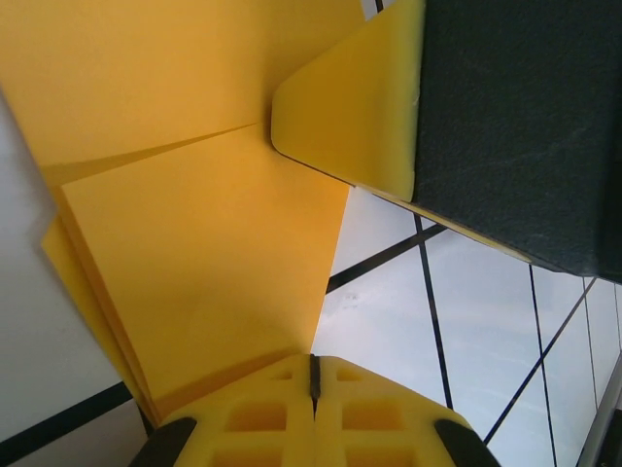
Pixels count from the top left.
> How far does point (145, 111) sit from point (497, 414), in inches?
about 7.5 in
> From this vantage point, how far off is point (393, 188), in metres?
about 0.066 m
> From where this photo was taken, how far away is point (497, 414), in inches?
about 7.0 in
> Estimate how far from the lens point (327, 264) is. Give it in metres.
about 0.104 m
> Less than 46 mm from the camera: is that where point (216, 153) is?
no
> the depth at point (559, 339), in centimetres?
about 24.1 cm
